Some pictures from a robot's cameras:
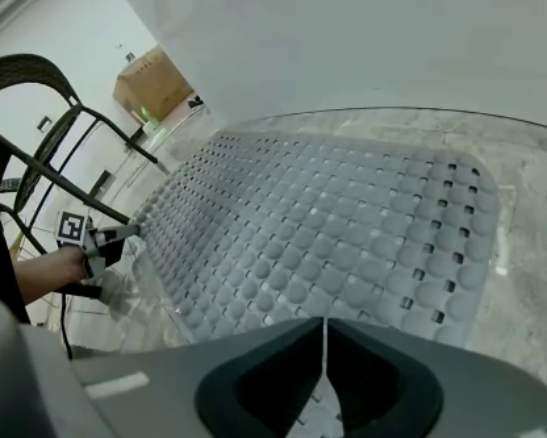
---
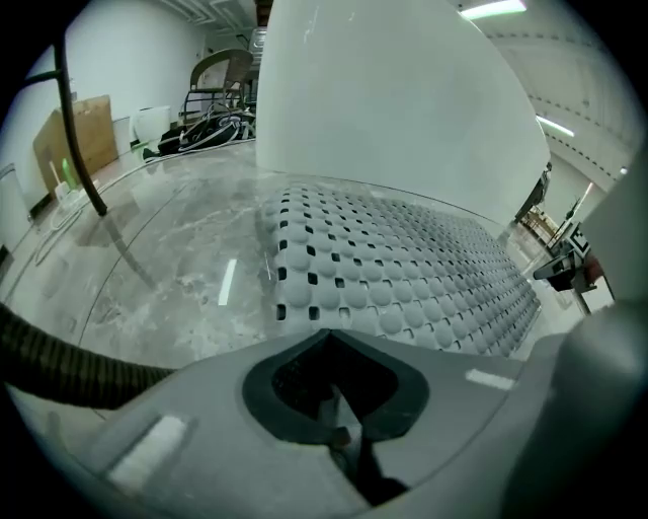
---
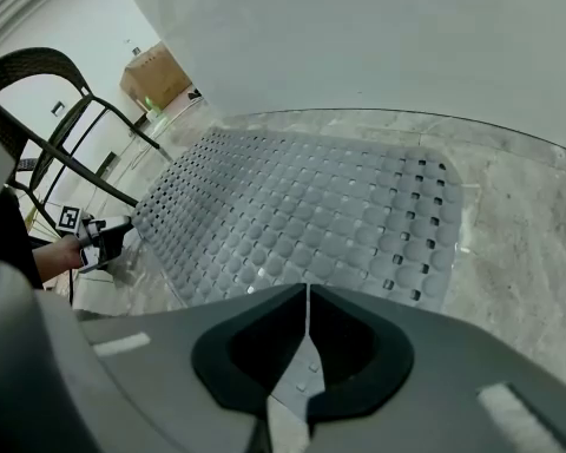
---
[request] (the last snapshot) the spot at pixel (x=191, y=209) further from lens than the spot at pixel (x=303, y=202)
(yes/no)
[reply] yes
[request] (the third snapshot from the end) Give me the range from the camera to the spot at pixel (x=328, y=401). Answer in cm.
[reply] Its depth is about 13.3 cm.
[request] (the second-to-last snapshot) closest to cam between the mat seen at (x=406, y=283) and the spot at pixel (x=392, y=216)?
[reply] the mat seen at (x=406, y=283)
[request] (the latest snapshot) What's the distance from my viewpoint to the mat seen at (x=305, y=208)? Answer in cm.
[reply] Somewhere near 24.5 cm.
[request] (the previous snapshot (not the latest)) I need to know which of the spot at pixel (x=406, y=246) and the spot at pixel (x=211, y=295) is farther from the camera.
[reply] The farther one is the spot at pixel (x=406, y=246).
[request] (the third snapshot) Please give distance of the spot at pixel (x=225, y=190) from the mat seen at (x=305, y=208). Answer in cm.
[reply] The distance is about 18.2 cm.
